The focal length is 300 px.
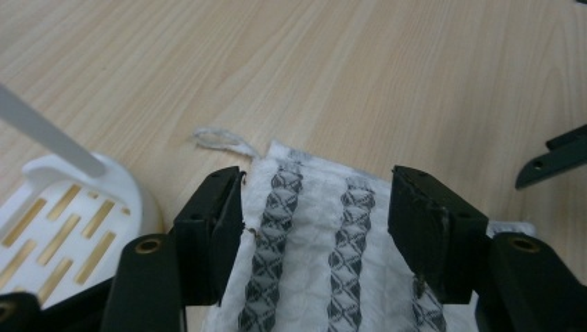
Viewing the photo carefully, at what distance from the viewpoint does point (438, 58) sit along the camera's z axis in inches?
7.86

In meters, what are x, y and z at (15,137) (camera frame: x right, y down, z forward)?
(-0.146, -0.015, 0.157)

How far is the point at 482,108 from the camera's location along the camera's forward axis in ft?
0.606

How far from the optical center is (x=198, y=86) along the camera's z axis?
0.178 meters

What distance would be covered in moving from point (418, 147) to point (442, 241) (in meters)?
0.110

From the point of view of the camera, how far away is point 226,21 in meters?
0.201

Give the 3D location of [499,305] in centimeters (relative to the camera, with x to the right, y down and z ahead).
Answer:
(4.2, 2.9, 6.1)

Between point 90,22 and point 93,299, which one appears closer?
point 93,299

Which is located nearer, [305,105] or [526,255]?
[526,255]

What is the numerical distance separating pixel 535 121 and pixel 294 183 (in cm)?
15.5

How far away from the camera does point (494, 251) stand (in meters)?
0.064

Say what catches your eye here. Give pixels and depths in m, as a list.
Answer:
- striped cloth [326,228]: 0.145 m

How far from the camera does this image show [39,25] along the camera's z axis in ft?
0.625

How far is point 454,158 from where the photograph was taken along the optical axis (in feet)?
0.553

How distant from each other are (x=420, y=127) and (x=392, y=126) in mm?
17

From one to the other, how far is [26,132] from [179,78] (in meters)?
0.102

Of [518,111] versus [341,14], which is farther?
[341,14]

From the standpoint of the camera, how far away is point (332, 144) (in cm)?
16.8
